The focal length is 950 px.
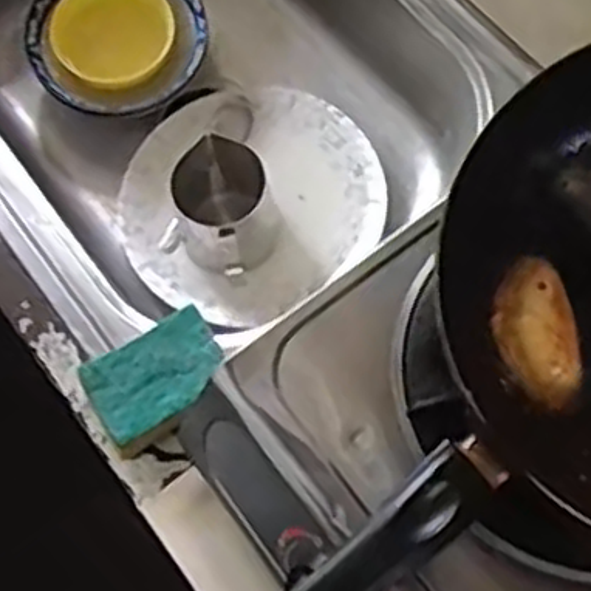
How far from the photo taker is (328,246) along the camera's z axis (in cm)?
87.2

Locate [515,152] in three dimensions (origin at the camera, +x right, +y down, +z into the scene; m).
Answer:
(0.123, -0.080, 0.528)

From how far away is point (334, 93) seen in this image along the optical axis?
3.063 feet

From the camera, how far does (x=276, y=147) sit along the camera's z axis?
910 mm

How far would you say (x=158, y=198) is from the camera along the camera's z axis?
90.8 centimetres

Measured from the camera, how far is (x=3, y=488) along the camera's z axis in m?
1.573

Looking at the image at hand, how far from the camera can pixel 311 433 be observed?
0.582m

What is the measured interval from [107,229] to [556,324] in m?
0.493

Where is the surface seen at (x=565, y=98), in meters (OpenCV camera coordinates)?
(0.150, -0.110, 0.523)

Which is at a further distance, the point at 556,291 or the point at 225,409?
the point at 225,409

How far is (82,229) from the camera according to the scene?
905 mm

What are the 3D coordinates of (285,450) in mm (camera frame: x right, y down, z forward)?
(-6, 94, 588)

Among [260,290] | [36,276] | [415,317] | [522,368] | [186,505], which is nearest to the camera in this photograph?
[522,368]

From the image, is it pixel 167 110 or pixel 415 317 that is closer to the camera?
pixel 415 317

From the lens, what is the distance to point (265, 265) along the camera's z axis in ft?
2.842

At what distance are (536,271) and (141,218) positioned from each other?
1.510 feet

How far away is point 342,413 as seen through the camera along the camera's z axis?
580mm

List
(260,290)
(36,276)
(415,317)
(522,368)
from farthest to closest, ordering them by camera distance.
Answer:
(260,290) → (36,276) → (415,317) → (522,368)

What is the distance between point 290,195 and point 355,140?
0.082 meters

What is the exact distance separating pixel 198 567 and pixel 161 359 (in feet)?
0.516

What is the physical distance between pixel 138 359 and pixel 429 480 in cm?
27.7

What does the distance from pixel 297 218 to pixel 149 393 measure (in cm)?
27.2

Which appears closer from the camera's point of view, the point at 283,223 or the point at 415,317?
the point at 415,317
